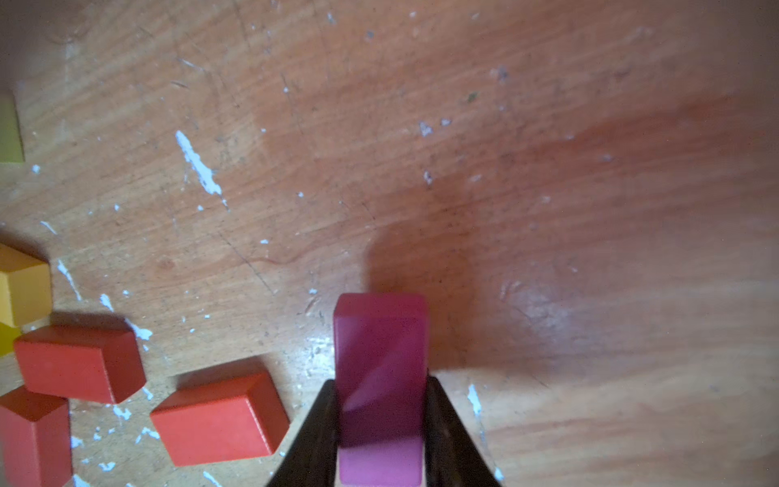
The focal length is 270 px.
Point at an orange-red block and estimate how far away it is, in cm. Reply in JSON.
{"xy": [218, 416], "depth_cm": 11.6}
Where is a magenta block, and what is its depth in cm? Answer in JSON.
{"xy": [380, 332], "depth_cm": 8.1}
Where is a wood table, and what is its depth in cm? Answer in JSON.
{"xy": [590, 168], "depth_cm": 8.3}
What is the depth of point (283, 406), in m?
0.128
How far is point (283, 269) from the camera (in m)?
0.113
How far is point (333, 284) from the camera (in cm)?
11.0
